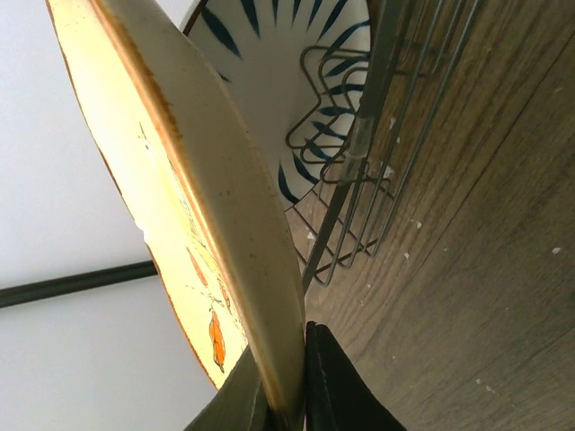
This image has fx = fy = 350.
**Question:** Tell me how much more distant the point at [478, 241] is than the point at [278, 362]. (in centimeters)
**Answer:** 18.2 cm

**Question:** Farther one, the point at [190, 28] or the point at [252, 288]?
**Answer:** the point at [190, 28]

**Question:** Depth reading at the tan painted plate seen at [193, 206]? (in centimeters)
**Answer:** 5.7 cm

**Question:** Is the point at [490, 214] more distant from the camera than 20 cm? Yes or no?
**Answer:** yes

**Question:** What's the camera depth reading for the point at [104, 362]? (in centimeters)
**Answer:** 69.1 cm

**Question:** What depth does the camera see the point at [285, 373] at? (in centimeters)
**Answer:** 6.9 cm

